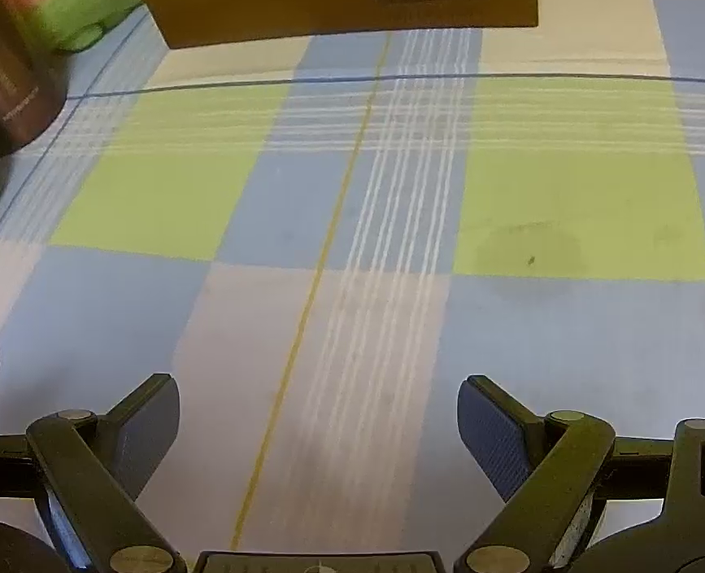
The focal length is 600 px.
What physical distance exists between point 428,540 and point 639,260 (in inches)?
7.24

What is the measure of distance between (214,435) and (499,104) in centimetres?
28.2

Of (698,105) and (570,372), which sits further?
(698,105)

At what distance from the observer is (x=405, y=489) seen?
269 mm

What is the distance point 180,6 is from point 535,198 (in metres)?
0.348

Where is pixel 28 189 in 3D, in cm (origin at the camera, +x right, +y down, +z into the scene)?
(-27.6, -7.9, 45.9)

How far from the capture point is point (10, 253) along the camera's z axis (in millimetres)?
417

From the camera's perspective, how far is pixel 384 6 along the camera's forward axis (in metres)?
0.447

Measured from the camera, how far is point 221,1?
0.467 meters

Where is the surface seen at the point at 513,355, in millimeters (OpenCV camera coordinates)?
(80, 35, 296)

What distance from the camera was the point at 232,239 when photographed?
37.7 centimetres

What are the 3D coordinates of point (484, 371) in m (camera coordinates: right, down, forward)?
(0.065, 0.042, 0.294)

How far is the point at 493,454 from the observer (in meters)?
0.113

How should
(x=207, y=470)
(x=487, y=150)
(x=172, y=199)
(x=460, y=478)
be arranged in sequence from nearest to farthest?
(x=460, y=478) < (x=207, y=470) < (x=487, y=150) < (x=172, y=199)

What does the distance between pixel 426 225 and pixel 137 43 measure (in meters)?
0.389

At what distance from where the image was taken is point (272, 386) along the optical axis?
12.32 inches

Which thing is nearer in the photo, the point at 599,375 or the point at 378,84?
the point at 599,375

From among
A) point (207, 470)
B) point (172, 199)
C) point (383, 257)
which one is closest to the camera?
point (207, 470)

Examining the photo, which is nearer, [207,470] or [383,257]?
[207,470]

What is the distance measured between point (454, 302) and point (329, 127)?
0.171m

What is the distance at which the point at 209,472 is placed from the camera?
29.2 centimetres

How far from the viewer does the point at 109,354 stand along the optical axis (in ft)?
1.131
